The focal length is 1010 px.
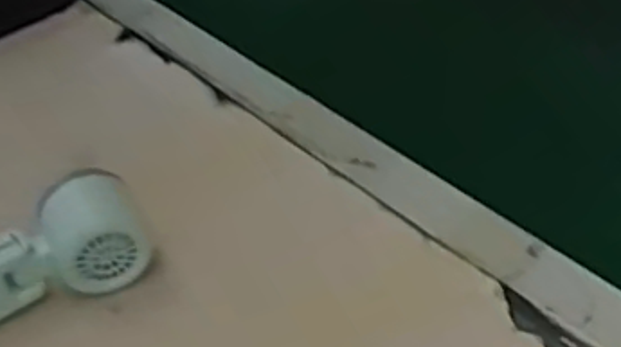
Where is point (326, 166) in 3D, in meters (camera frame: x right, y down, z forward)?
(0.011, -0.005, 0.670)

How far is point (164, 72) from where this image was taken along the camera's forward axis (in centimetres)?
77.9

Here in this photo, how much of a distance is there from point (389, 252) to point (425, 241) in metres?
0.023

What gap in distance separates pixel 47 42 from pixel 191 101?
0.612 ft

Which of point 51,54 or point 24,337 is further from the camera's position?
point 51,54

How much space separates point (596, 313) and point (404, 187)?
0.149m

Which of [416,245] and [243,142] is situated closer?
[416,245]

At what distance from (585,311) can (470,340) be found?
65 mm

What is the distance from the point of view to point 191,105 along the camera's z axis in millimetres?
757

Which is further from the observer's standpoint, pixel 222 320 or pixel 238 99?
pixel 238 99

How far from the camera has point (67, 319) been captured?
59.5cm

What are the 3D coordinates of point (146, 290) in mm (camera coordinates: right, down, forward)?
(-100, 72, 612)

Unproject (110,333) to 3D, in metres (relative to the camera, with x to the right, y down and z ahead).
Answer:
(-0.116, 0.093, 0.580)

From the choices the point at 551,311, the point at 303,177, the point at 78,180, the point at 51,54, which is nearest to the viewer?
the point at 551,311

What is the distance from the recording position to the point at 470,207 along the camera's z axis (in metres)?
0.612

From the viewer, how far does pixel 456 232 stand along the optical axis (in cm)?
59.9

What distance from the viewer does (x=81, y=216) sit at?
1.990ft

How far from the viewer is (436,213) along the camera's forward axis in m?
0.613

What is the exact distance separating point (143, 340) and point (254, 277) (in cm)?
7.5

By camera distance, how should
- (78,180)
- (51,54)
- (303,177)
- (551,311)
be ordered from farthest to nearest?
1. (51,54)
2. (303,177)
3. (78,180)
4. (551,311)

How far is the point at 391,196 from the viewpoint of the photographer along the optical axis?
0.633m

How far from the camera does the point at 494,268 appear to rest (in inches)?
22.67

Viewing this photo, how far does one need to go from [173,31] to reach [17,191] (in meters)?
0.187
